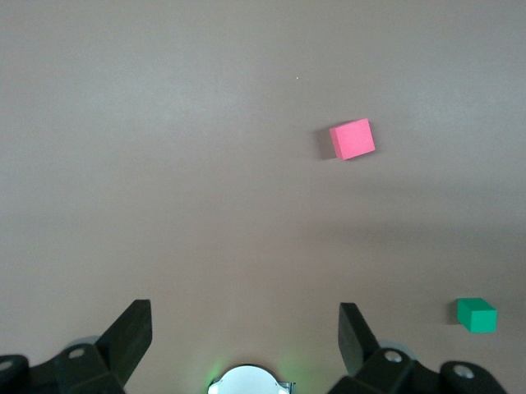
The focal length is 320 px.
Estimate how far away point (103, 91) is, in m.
0.62
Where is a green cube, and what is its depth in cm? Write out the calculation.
Position in the image: (475, 313)
Edges: (477, 298), (477, 332)
Apparent span = 332 - 298 = 34 px
Physical span ≈ 7.0 cm
Depth = focal length × physical span / apparent span = 320 × 7.0 / 34 = 65.9 cm
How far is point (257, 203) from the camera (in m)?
0.66
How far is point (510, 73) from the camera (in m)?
0.59
